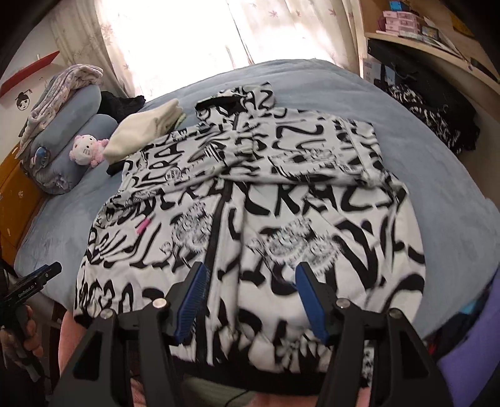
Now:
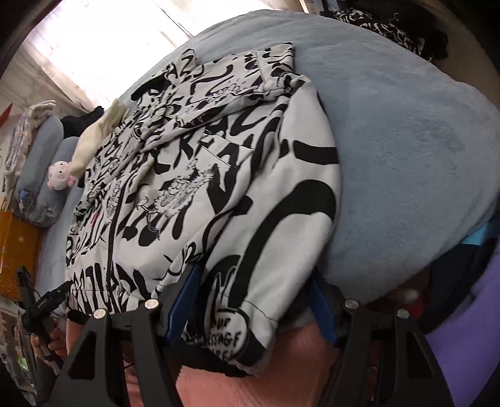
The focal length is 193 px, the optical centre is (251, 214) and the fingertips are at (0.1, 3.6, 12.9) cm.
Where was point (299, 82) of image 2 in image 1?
[402, 189]
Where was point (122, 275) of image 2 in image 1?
[246, 320]
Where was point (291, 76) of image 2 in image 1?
[391, 177]
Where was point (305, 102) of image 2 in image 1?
[408, 213]
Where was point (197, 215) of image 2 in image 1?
[348, 283]
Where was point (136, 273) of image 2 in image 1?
[282, 324]
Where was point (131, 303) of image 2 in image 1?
[258, 348]
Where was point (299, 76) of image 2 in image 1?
[398, 180]
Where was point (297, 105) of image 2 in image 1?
[407, 215]
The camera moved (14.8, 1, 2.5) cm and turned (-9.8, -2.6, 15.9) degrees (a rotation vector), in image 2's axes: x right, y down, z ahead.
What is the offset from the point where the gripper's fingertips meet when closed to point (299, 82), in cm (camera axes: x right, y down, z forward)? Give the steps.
Same point in image 1: (402, 189)
Lens distortion: too large to triangulate
Estimated depth ≈ 16.0 cm
Right of the camera ≈ 5.0 cm
Down from the camera ≈ -13.7 cm
From the fingertips = (right, down, depth) - fingertips = (5.0, -13.7, 16.0) - (0.1, 3.6, 12.9) = (4.9, -17.3, 3.1) cm
If I closed now, would that point be between the fingertips? no
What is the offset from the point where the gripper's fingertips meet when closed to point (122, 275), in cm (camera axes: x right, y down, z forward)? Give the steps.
Same point in image 1: (246, 320)
Lens distortion: too large to triangulate
Estimated depth ≈ 14.7 cm
Right of the camera ≈ -12.3 cm
Down from the camera ≈ 5.7 cm
From the fingertips = (right, down, depth) - fingertips = (-12.3, 5.7, 14.7) - (0.1, 3.6, 12.9) = (-12.4, 2.1, 1.8) cm
If I closed now, would that point be between the fingertips? no
